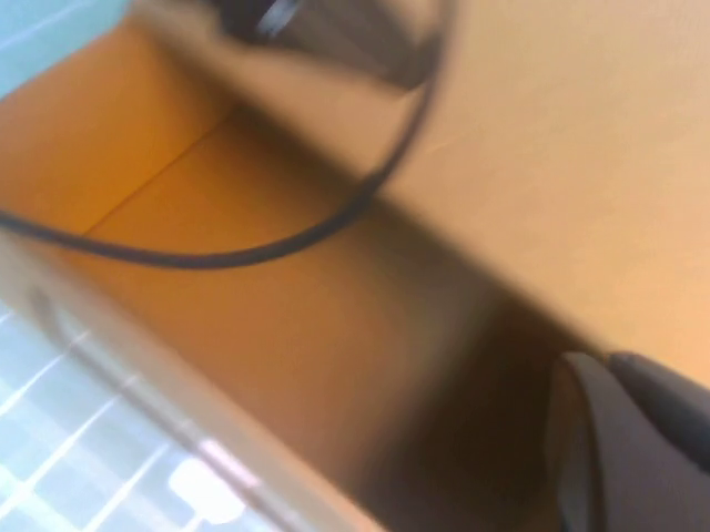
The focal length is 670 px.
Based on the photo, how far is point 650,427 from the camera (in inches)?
3.36

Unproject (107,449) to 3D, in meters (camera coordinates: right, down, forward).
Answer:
(-0.160, 0.118, 0.451)

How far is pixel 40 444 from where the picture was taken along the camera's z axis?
1.454 feet

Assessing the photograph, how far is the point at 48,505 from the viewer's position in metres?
0.43

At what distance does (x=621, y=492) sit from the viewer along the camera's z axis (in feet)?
0.21

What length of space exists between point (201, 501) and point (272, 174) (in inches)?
8.77

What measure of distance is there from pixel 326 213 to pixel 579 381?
321mm

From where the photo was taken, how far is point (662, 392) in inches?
3.75

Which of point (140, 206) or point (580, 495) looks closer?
point (580, 495)

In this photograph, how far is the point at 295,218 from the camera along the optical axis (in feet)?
1.33

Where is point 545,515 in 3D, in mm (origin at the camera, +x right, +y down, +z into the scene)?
(103, 125, 348)

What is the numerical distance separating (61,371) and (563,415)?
43.1 centimetres

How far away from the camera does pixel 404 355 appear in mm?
381

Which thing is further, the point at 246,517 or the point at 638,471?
the point at 246,517

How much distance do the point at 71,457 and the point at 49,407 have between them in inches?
1.49

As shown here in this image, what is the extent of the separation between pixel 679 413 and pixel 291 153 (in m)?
0.36

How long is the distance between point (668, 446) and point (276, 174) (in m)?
0.36

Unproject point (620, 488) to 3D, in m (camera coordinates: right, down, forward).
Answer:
(0.027, 0.021, 0.066)

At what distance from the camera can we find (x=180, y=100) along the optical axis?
14.56 inches

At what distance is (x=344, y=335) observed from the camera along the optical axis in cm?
38.2
